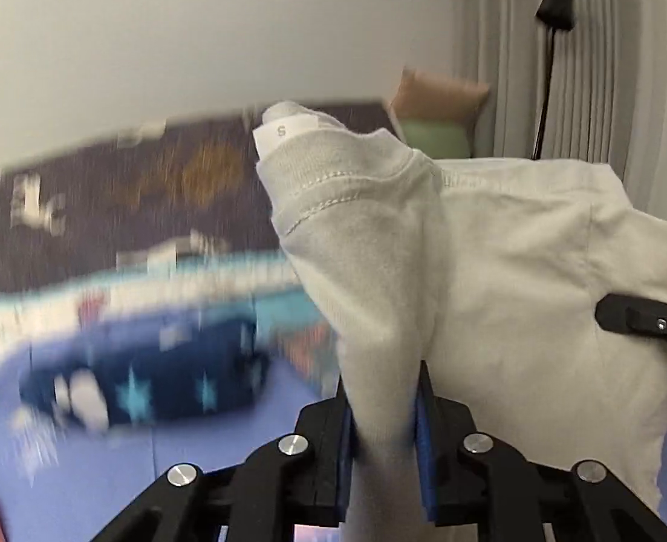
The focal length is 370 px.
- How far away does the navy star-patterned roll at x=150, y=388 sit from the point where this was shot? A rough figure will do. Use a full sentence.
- The z-distance from the camera to the navy star-patterned roll at x=150, y=388 is 37 cm.
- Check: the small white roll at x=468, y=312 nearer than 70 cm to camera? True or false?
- I don't see the small white roll anywhere in the frame.
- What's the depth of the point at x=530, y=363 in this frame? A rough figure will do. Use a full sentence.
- The point at x=530, y=363 lies at roughly 16 cm from the camera.
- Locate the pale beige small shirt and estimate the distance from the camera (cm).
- x=513, y=273, 17 cm
